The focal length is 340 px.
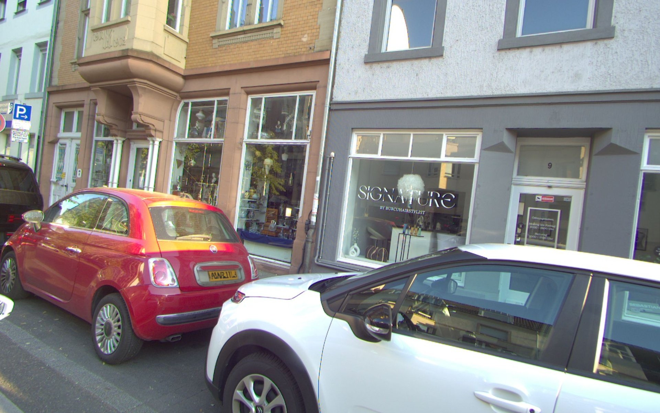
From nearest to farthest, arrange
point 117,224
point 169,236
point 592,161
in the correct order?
point 169,236, point 117,224, point 592,161

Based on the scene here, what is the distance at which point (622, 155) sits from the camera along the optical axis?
472 cm

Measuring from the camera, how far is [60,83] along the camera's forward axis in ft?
39.9

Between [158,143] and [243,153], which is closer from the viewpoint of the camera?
[243,153]

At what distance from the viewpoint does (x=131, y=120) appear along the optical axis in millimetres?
9881

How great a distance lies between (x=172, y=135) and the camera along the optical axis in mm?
9206

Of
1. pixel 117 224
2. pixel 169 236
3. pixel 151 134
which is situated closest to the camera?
pixel 169 236

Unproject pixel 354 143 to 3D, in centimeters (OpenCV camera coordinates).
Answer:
(46, -137, 667)

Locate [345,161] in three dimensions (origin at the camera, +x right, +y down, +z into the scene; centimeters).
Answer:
(28, -102, 665)

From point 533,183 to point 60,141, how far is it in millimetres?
15151

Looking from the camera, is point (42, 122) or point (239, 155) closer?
point (239, 155)

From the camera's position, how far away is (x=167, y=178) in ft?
30.2

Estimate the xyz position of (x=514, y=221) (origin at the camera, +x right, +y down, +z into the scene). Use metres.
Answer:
(3.10, 0.09, 5.75)

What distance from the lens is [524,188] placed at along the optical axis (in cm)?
572

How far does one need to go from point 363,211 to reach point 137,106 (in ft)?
20.4

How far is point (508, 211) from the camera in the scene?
214 inches

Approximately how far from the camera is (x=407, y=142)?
6.33m

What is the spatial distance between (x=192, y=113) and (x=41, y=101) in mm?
8342

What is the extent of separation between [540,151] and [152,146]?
8.96 m

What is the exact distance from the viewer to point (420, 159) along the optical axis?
19.9 ft

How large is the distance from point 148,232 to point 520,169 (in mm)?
5640

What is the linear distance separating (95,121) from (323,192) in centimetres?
912

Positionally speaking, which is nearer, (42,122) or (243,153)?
(243,153)
